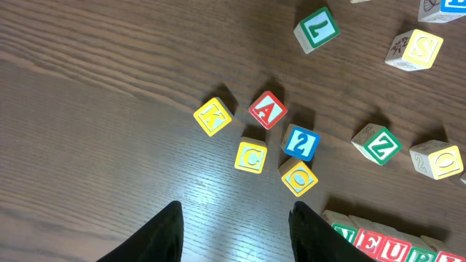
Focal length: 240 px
the yellow block located at (424, 44) physical width: 0.029 m.
gripper opening for the yellow cube located at (212, 116): 0.033 m.
Euclidean the yellow cube located at (212, 116)–the yellow block located at (424, 44): 0.217 m.
the yellow block located at (424, 44) z-depth: 0.224 m.
